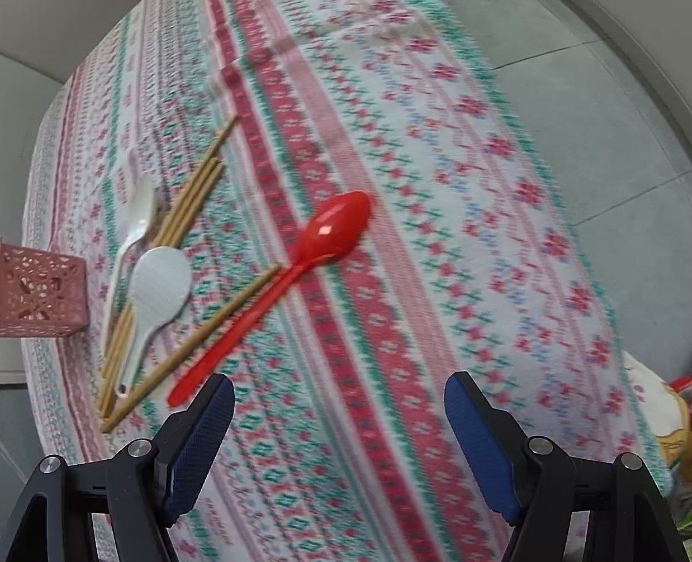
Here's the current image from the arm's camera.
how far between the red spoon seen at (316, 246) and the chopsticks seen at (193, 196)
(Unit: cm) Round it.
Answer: ~10 centimeters
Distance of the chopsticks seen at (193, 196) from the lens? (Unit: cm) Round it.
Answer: ~22 centimeters
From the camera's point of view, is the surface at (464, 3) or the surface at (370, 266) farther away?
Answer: the surface at (464, 3)
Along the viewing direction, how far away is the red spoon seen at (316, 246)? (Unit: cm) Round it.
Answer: ~18 centimeters
